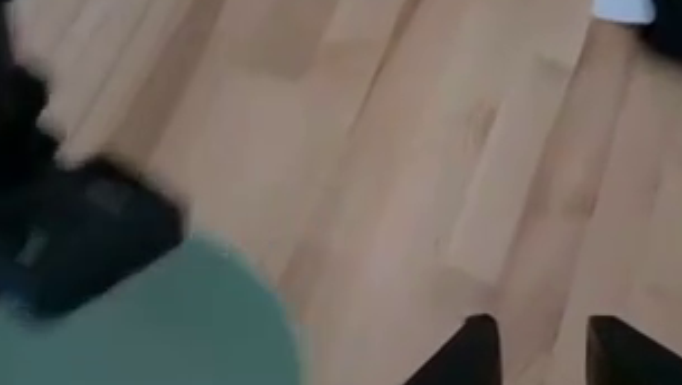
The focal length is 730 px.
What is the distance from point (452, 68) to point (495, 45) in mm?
42

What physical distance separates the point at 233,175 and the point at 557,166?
23.3cm

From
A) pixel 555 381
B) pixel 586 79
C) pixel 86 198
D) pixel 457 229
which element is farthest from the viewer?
pixel 586 79

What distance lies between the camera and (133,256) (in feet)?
0.784

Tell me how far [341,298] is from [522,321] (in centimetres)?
12.5

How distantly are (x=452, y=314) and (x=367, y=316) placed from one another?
5.7cm

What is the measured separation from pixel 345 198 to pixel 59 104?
0.195 m

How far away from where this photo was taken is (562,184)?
1.717 ft

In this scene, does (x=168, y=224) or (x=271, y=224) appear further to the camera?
(x=271, y=224)

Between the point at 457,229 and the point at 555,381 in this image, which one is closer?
the point at 555,381

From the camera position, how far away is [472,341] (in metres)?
0.090

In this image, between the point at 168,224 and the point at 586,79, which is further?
the point at 586,79

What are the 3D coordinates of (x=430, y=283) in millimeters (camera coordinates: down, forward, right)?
(62, 492, 62)

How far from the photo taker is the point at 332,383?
0.466 metres

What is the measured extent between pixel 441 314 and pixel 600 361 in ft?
1.305

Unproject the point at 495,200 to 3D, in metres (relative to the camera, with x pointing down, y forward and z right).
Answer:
(0.006, 0.516, 0.112)

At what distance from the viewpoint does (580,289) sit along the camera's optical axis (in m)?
0.496

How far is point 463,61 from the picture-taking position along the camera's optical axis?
0.554 m

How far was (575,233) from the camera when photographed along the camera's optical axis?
511 mm

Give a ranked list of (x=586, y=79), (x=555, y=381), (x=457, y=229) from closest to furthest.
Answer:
(x=555, y=381) < (x=457, y=229) < (x=586, y=79)

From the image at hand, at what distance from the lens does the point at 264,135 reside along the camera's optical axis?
0.522m

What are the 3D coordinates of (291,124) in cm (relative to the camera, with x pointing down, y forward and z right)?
(-4.7, 52.6, -3.1)

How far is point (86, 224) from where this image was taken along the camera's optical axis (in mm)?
231
